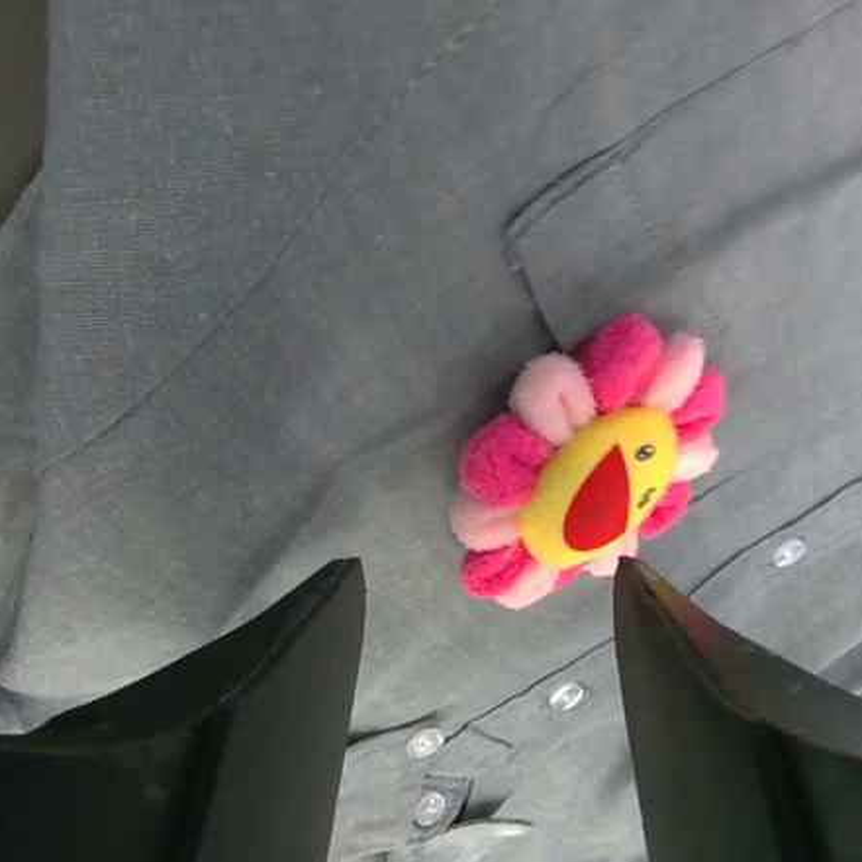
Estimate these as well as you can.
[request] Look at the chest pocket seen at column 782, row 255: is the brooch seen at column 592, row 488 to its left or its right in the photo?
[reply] Left.
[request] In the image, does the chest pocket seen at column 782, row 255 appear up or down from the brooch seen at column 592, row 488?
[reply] Up.
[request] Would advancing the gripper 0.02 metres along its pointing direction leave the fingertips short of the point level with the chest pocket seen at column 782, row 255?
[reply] Yes.
